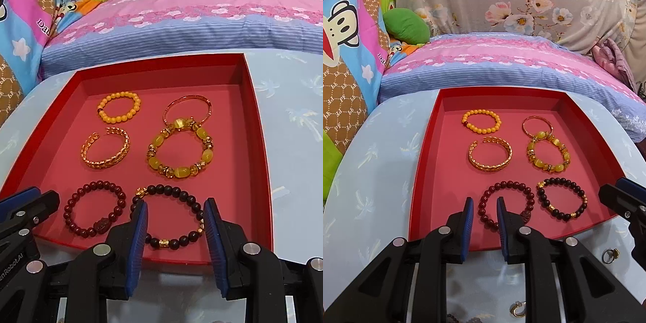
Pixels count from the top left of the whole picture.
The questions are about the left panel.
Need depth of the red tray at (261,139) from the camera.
Roughly 158 millimetres.

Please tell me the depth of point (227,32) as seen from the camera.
Roughly 361 millimetres.

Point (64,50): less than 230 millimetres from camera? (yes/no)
No.

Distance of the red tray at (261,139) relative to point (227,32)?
Roughly 305 millimetres.

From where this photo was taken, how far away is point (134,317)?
Roughly 145 millimetres.

